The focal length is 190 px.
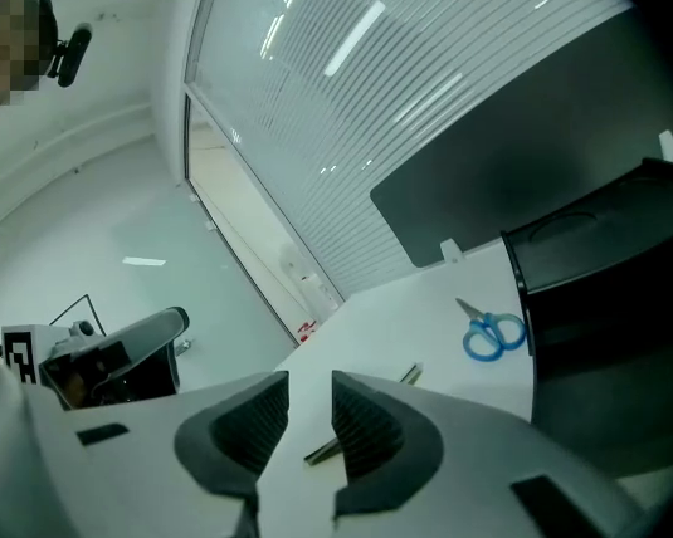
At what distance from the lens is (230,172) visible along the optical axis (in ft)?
6.056

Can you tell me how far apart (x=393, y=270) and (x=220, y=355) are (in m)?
1.377

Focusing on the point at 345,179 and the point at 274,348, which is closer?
the point at 345,179

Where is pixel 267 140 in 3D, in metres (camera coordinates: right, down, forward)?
(-0.247, -0.495, 0.614)

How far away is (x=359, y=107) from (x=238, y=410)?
586 millimetres

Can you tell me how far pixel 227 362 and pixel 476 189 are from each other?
65.30 inches

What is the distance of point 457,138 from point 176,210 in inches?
74.52

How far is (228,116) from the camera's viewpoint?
657 mm

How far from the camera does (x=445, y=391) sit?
16.3 centimetres

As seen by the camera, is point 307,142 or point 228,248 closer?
point 307,142

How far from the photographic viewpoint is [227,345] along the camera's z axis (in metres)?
1.235

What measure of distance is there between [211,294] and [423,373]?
1.518 metres

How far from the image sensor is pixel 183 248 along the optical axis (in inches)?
48.76

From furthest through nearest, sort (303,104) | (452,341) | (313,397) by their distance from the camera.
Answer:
1. (303,104)
2. (313,397)
3. (452,341)

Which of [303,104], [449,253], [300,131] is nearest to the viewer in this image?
[449,253]

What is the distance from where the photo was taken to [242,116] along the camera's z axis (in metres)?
0.615

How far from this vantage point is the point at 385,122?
1.284 feet

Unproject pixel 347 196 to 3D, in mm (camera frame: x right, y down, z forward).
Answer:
(37, -216, 554)

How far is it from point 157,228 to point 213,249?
0.547 metres

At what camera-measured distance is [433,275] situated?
0.433 m

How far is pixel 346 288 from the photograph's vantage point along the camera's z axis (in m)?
0.744

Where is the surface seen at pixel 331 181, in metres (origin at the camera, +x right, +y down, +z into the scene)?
(-0.011, -0.269, 0.559)

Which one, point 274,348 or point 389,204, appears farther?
point 274,348
